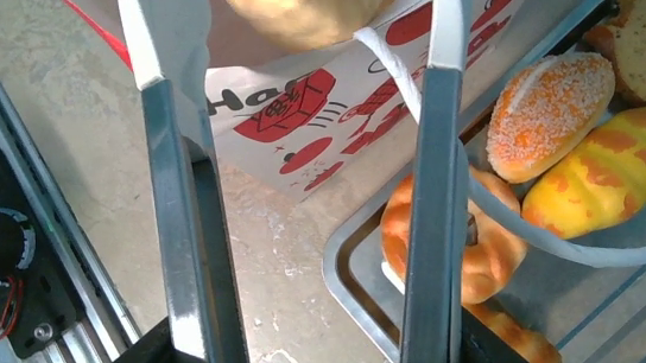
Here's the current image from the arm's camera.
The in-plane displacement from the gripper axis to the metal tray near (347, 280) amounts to 2.4 centimetres right and 17.7 centimetres down.
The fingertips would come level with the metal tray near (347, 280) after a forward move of 21.9 centimetres.
